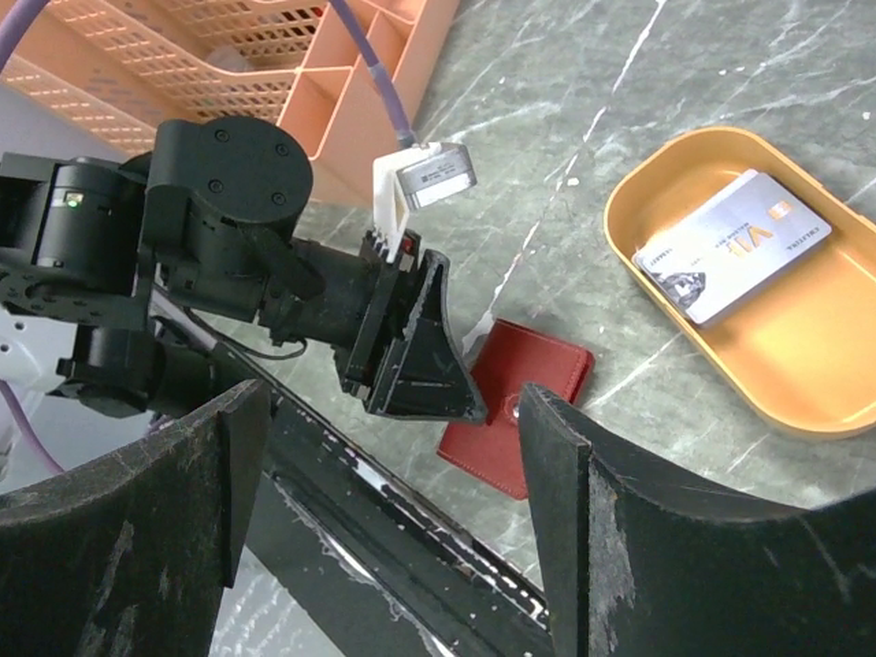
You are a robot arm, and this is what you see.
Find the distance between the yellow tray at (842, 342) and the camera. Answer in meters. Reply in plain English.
Looks like 0.319m.

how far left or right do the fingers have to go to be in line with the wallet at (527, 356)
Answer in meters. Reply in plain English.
Estimate: 0.079m right.

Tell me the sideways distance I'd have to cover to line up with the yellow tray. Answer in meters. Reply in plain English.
For the yellow tray: 0.237m right.

